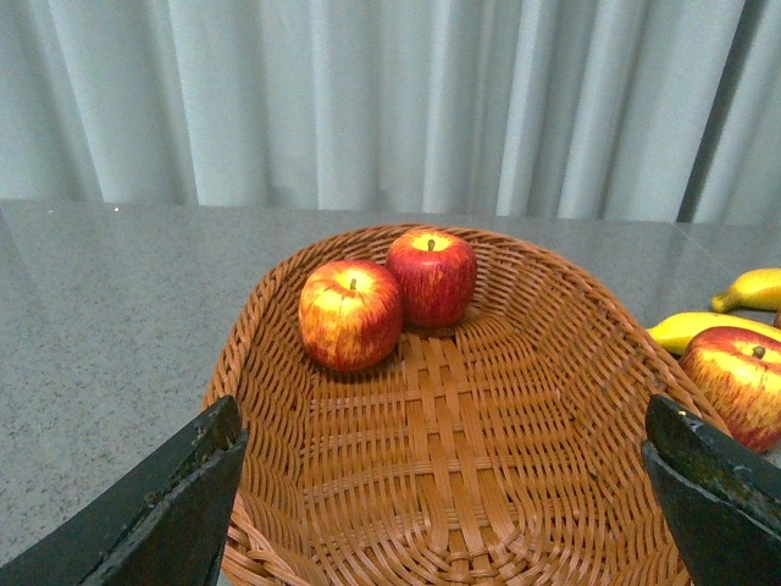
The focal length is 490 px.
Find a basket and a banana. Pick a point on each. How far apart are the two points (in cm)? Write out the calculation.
Basket: pixel (476, 458), depth ≈ 26.9 cm
Banana: pixel (754, 289), depth ≈ 43.5 cm
Gap across the image ≈ 29.7 cm
Depth gap = 43.5 - 26.9 = 16.6 cm
Distance = √(gap across the image² + depth gap²) = √(29.7² + 16.6²) = 34.0 cm
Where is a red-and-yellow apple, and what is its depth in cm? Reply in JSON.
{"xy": [734, 363], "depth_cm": 27.5}
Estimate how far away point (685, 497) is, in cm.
8.7
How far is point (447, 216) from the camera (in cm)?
65.2
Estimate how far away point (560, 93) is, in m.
0.60
